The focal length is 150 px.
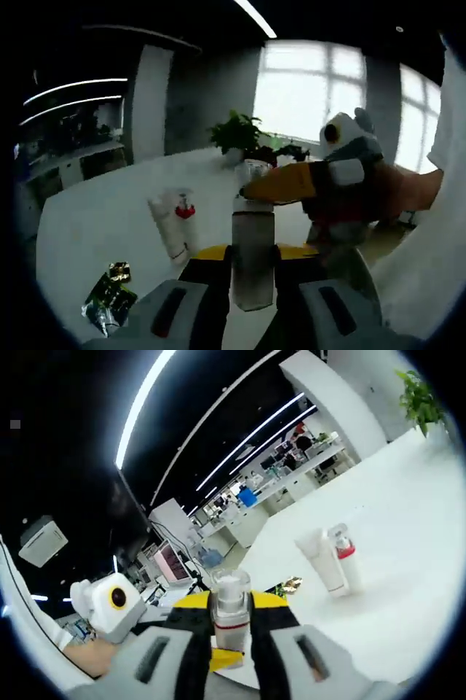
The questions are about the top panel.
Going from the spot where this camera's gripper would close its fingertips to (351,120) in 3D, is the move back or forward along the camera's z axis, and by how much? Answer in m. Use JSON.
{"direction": "forward", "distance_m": 0.021}

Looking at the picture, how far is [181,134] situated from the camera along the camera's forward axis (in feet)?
9.815

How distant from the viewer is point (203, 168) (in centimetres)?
95.2

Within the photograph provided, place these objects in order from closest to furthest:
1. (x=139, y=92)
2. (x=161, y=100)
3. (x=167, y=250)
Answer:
1. (x=167, y=250)
2. (x=139, y=92)
3. (x=161, y=100)

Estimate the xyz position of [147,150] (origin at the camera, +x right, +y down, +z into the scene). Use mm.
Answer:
(-1820, -531, 2346)

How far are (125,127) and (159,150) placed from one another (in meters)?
0.864

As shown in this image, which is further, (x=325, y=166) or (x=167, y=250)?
(x=167, y=250)

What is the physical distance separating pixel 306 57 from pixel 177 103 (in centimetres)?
271.6

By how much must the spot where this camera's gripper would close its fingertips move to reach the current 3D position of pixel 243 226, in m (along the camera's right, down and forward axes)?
(-0.001, -0.017, -0.016)

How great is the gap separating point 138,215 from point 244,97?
2.341 meters

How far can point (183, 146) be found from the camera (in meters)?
3.054

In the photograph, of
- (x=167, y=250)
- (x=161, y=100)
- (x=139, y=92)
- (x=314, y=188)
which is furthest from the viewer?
(x=161, y=100)

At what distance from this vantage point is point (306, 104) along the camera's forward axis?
193.2 cm

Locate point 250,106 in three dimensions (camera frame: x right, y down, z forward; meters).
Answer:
(0.030, -1.165, 2.252)

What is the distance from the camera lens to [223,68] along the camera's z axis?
7.337 ft

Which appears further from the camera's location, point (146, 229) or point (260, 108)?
point (260, 108)

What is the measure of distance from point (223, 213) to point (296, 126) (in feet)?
6.517

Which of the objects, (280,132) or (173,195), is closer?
(173,195)

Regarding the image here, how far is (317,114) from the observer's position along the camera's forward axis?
6.276 feet

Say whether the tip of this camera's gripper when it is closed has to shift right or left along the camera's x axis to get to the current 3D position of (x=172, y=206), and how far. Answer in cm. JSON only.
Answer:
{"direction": "left", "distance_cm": 14.2}

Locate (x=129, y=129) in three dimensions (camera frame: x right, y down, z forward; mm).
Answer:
(-2033, -859, 1950)

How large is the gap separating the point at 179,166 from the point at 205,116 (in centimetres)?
203.4

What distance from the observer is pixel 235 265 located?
10.3cm

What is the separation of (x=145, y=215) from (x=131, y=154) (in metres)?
2.397

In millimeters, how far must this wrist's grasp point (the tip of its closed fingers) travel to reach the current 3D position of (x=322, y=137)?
158

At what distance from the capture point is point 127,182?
0.641m

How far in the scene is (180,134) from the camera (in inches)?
118.04
